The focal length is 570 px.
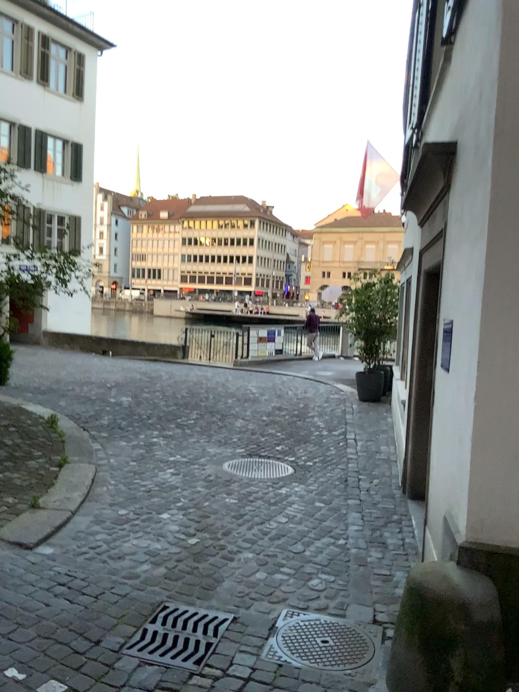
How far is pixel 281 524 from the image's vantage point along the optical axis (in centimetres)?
419

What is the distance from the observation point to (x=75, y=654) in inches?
96.3

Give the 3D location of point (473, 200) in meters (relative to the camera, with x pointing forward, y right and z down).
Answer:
(2.51, 0.94, -0.60)

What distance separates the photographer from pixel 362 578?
343 cm

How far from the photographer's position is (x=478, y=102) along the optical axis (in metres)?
2.47

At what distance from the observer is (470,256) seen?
8.28 feet

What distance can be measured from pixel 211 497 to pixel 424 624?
2.58m

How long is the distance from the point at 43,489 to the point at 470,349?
334 cm

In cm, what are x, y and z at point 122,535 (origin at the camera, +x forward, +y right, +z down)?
(374, -89, 128)

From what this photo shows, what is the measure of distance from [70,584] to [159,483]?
1.78 meters

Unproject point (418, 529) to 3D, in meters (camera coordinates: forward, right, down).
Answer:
(4.18, 1.17, 1.39)

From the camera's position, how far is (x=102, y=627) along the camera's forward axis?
269 centimetres

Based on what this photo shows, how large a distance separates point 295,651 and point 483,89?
261 centimetres

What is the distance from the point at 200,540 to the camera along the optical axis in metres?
3.79

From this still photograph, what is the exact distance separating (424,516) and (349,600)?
76 centimetres

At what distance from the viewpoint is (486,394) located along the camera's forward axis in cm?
232

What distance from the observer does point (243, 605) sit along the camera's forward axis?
3.04 meters
